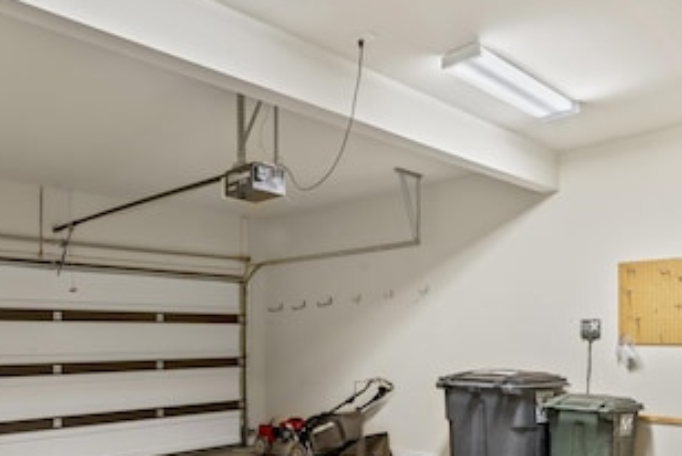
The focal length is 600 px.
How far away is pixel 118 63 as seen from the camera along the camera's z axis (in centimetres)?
314

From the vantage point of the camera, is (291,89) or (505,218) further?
(505,218)

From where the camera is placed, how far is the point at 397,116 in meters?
3.90

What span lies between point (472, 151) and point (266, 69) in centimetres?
194

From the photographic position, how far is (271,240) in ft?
24.1

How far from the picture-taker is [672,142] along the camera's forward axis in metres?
4.98

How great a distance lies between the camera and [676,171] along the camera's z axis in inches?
195

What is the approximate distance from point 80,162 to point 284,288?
10.5 feet

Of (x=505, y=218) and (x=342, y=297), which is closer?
(x=505, y=218)

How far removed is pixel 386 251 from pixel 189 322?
2.25 m

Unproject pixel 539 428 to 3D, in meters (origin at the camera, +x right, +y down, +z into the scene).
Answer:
(1.37, 1.47, 4.60)

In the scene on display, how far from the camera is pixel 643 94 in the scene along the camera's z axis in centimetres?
434

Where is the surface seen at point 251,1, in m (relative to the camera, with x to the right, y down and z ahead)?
(-0.43, -0.99, 2.80)

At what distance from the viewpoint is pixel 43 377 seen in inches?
199

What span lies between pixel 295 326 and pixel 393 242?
5.21 ft

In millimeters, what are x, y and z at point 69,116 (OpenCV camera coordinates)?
(-1758, -725, 3744)

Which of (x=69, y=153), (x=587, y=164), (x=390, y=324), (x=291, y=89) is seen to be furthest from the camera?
(x=390, y=324)

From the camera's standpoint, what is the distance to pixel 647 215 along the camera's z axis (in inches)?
198

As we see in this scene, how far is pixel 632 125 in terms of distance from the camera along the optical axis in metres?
4.92

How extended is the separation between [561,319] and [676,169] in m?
1.32

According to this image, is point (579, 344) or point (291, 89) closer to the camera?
point (291, 89)

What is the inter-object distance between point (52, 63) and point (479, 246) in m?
4.03

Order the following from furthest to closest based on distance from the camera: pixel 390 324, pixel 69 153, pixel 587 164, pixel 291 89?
pixel 390 324
pixel 587 164
pixel 69 153
pixel 291 89
